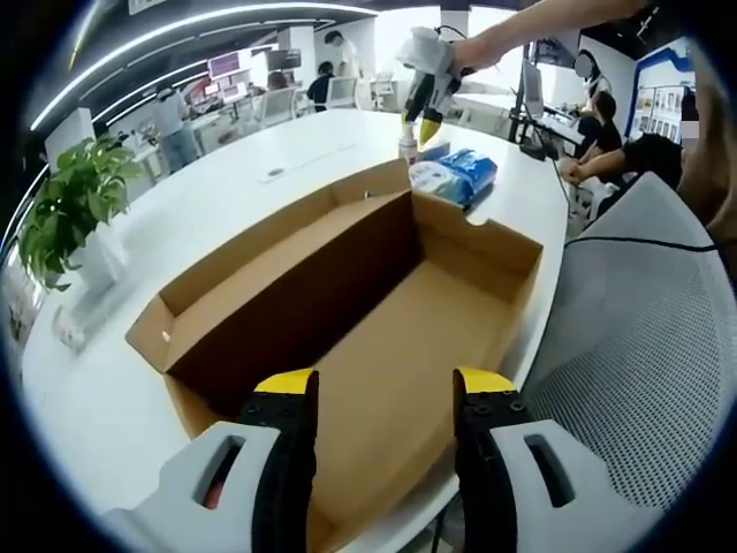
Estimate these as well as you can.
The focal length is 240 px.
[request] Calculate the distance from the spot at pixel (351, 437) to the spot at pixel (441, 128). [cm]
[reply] Close to 92.3 centimeters.
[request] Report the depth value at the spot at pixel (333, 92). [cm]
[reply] 251.3 centimeters from the camera.
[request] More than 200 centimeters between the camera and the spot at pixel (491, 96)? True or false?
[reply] true
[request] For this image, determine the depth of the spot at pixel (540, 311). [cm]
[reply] It's roughly 24.4 centimeters from the lens.
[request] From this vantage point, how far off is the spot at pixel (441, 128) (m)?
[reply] I'd estimate 0.771 meters.
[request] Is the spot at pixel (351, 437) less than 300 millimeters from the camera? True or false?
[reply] true
